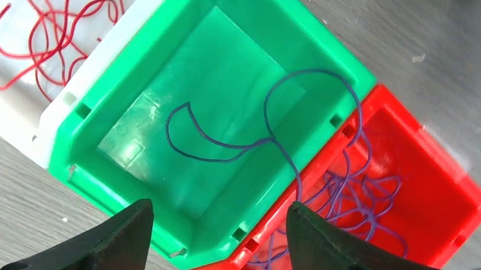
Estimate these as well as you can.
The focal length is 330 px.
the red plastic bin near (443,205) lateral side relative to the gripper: right
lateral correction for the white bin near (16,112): left
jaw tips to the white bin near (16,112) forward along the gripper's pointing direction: 3.1 inches
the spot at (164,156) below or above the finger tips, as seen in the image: above
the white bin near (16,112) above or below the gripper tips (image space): above
